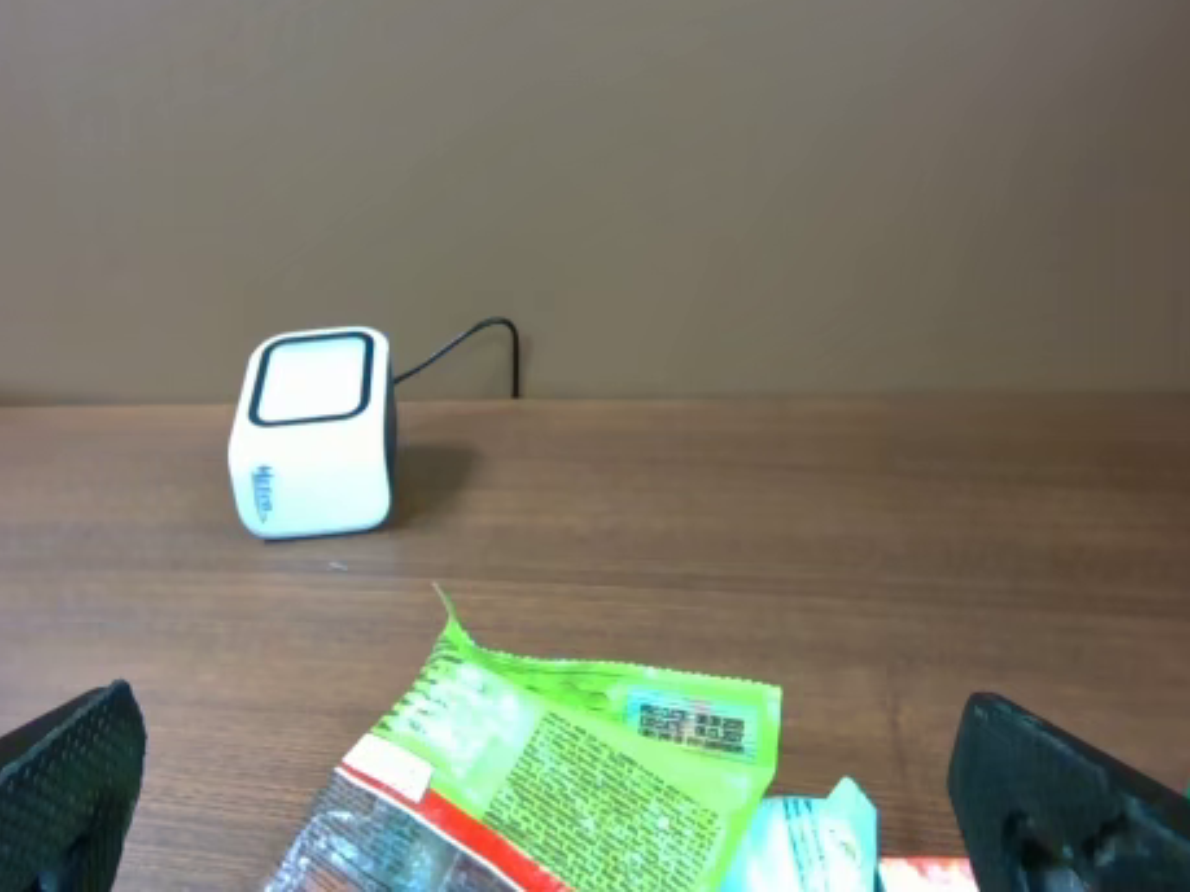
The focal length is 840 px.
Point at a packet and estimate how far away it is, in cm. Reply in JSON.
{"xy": [550, 774], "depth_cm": 24.7}
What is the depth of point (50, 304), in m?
0.68
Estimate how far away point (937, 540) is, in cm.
44.0
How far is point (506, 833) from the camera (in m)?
0.24
